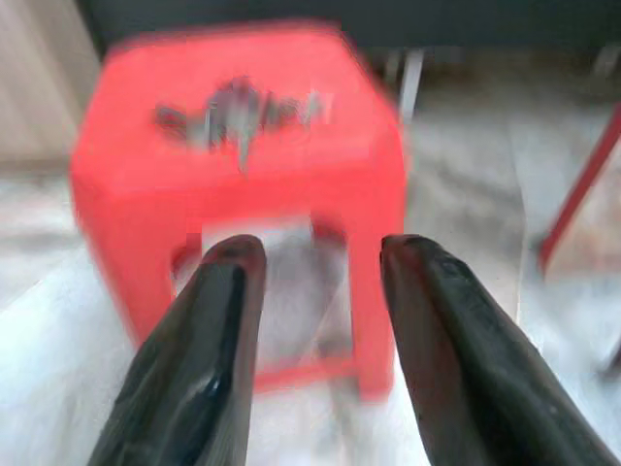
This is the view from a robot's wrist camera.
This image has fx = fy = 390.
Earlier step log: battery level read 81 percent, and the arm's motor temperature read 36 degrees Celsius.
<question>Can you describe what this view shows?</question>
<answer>Two dark gripper fingers point toward a red plastic stool standing on a pale floor. A few small grey objects lie in a cluster on top of the stool. Behind it there is a dark piece of furniture, and a thin red leg or pole stands off to the right.</answer>
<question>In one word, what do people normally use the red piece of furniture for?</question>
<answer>Sitting</answer>
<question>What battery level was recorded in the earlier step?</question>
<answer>The battery level was recorded as 81 percent.</answer>
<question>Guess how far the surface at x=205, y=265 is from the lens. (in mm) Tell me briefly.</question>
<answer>Looks like 74 mm.</answer>
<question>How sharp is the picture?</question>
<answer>Very blurry and out of focus.</answer>
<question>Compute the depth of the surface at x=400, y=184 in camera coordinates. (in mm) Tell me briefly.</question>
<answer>About 324 mm from the camera.</answer>
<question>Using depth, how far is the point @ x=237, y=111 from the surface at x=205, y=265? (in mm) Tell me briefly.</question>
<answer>Roughly 256 mm.</answer>
